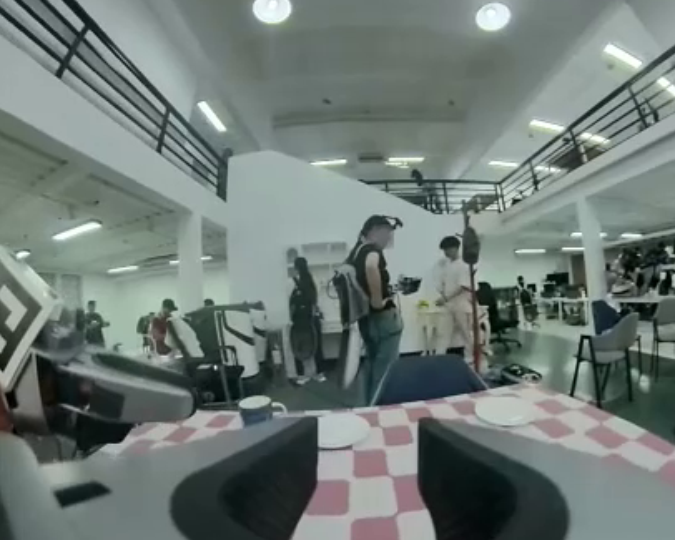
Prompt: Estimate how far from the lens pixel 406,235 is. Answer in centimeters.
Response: Estimated at 380.6 cm.

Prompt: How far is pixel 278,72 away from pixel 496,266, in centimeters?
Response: It comes to 618.2 cm.

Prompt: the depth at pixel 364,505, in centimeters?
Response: It's roughly 28.2 cm from the lens.

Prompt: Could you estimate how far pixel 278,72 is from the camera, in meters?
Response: I'd estimate 4.580 m.

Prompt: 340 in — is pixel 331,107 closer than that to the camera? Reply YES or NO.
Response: YES

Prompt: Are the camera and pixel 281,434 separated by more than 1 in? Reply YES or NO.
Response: YES

